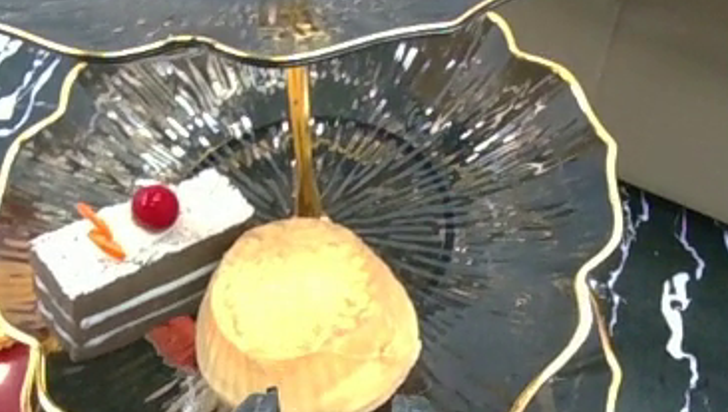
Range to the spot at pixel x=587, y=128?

around 11.3in

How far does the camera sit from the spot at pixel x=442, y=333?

around 10.1in

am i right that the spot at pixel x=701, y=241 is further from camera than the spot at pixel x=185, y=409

yes

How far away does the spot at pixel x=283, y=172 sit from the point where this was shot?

around 12.4in

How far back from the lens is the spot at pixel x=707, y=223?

around 18.2in

